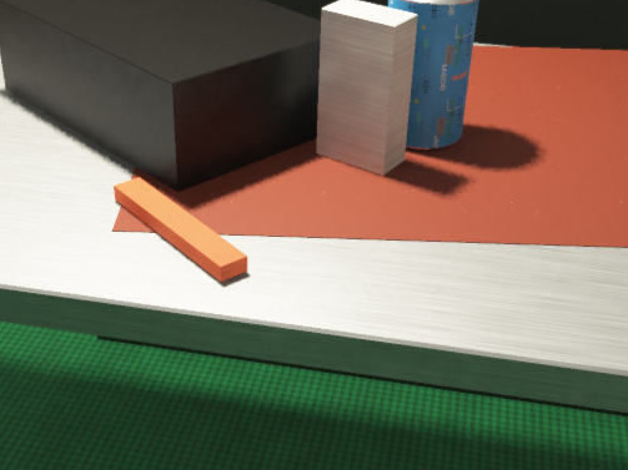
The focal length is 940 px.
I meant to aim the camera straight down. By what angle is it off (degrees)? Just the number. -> 59
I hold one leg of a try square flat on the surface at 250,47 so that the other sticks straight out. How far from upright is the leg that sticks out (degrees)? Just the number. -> 0
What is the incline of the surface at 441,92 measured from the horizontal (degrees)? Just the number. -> 90
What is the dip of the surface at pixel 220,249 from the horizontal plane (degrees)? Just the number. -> 0
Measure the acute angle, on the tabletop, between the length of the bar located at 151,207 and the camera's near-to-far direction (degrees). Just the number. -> 41
